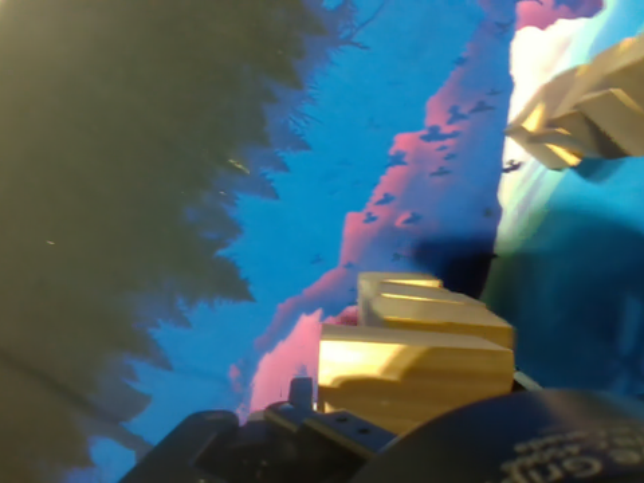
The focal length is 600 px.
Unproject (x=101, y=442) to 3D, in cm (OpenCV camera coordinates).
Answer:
(-18.8, 17.1, 51.3)

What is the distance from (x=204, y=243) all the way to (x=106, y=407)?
0.535ft

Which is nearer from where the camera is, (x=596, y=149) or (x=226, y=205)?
(x=596, y=149)

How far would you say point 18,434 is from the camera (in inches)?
20.07

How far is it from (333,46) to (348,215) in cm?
13.9

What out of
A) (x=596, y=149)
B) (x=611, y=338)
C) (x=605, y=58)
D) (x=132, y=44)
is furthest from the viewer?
(x=611, y=338)

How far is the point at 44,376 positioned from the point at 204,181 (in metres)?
0.213

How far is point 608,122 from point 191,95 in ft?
1.020

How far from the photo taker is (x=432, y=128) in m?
0.506

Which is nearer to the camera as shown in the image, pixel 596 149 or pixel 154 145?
pixel 596 149

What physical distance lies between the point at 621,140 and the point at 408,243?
0.193 meters

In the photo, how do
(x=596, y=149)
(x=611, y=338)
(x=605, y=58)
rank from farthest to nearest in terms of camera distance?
1. (x=611, y=338)
2. (x=596, y=149)
3. (x=605, y=58)

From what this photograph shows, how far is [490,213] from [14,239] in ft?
1.305

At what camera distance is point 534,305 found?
20.45 inches

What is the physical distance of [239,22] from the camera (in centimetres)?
49.4

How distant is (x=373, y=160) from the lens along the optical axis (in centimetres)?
50.6

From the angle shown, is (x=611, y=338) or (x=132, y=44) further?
(x=611, y=338)

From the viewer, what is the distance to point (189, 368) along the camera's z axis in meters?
0.512

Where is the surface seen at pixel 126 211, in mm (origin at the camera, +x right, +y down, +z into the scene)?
(-163, -25, 501)

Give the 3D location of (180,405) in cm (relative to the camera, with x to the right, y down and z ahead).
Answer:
(-12.1, 14.0, 51.3)

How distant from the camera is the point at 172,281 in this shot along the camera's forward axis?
50.6 centimetres

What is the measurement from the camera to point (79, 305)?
50.5 centimetres

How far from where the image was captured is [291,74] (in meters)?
0.499
